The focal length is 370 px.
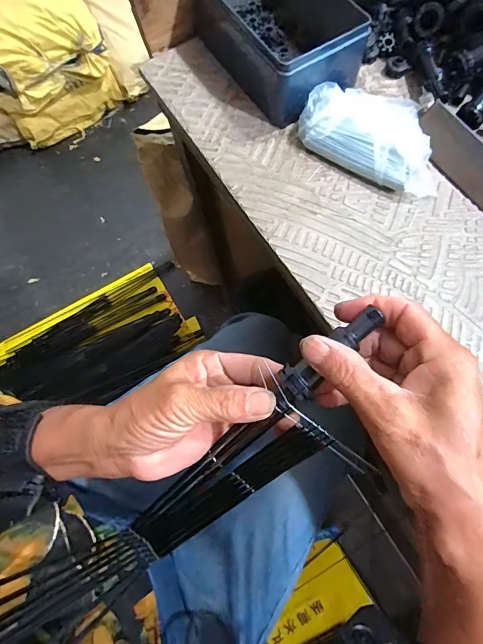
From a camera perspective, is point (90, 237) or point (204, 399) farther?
point (90, 237)

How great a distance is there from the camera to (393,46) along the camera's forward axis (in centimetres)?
35.8

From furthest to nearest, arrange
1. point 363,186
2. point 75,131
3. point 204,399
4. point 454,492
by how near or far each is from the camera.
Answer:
point 75,131 > point 363,186 > point 204,399 > point 454,492

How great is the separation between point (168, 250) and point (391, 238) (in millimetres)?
933

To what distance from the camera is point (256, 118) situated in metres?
0.350

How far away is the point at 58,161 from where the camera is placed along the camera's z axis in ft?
4.247

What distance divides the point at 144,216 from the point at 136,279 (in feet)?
0.654

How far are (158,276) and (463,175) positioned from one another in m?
0.946

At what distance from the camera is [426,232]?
0.310 metres

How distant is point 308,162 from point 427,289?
0.155 metres

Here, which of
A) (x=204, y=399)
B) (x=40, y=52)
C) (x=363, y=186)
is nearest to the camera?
(x=204, y=399)

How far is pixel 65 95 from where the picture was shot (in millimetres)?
1246

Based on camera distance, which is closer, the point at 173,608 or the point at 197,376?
the point at 197,376

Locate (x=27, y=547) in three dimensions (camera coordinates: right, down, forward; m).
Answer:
(-0.115, 0.121, 0.211)

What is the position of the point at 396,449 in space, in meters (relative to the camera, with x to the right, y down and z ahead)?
(0.072, 0.059, 0.170)

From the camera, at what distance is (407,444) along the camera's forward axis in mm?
168

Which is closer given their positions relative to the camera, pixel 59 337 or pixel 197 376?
pixel 197 376

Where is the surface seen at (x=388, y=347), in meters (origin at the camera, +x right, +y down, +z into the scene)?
(0.087, 0.015, 0.215)

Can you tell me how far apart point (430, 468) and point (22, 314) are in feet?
4.005

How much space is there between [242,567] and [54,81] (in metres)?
1.362

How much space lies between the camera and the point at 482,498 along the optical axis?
6.19 inches

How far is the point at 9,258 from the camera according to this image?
3.843 ft

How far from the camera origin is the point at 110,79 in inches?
49.07
